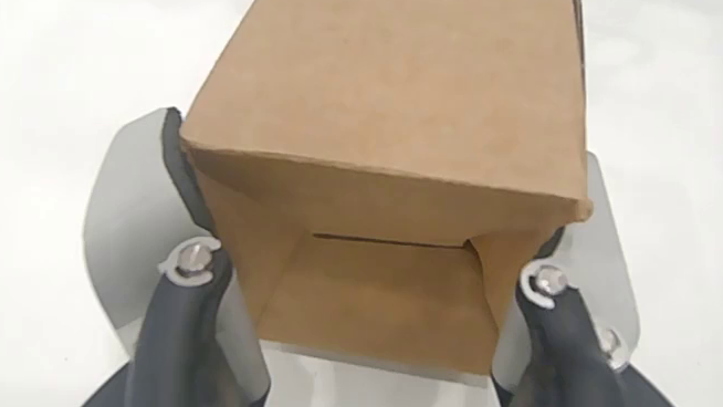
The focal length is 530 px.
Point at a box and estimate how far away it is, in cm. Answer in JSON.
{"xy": [384, 133], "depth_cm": 10.9}
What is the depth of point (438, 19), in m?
0.13
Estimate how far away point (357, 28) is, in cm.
12.8
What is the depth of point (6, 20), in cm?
24.9
